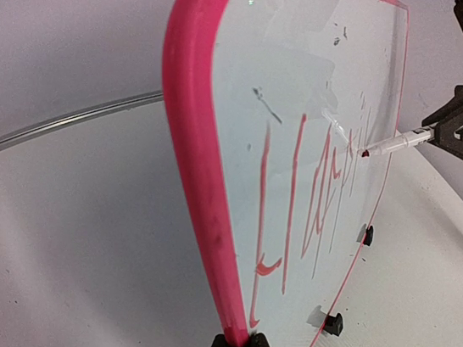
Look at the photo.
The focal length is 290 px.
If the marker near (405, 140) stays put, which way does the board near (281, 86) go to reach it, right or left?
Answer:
right
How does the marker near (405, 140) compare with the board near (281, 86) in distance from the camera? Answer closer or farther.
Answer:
farther
